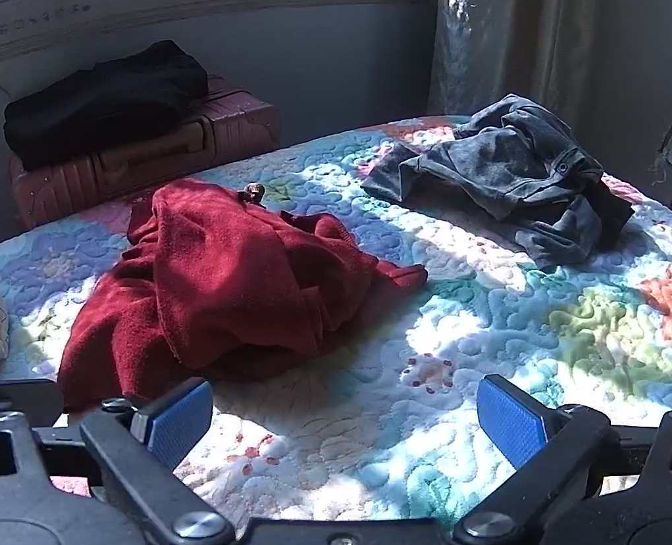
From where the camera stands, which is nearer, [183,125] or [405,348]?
[405,348]

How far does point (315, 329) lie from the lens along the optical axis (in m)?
0.379

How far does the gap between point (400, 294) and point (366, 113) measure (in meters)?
0.803

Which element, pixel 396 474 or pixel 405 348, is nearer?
pixel 396 474

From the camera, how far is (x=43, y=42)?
0.695 m

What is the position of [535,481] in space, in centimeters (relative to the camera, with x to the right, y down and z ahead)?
(3.0, 3.2, 6.6)

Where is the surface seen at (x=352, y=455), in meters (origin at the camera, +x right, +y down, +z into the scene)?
(0.012, 0.136, 0.351)

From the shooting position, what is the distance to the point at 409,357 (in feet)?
1.393

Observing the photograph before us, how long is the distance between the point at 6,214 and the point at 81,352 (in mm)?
629

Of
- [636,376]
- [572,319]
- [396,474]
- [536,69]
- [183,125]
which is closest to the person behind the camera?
[396,474]

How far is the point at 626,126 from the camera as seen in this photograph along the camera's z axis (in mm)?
1055

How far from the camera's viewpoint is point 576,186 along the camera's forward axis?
1.891 ft

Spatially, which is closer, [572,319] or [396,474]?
[396,474]

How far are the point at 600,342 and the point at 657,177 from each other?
0.796 m

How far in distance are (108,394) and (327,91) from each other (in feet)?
2.962

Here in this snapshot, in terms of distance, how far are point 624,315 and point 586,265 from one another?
0.274 ft

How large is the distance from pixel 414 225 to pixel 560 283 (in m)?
0.186

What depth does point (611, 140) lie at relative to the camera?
3.607 ft

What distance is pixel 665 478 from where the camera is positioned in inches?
2.36

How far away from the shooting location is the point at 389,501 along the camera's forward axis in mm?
320

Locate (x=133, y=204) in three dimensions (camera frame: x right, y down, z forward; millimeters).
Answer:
(-259, -88, 593)

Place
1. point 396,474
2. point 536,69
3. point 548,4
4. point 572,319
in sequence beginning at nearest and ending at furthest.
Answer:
point 396,474, point 572,319, point 548,4, point 536,69

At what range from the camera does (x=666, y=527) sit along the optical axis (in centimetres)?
4.9
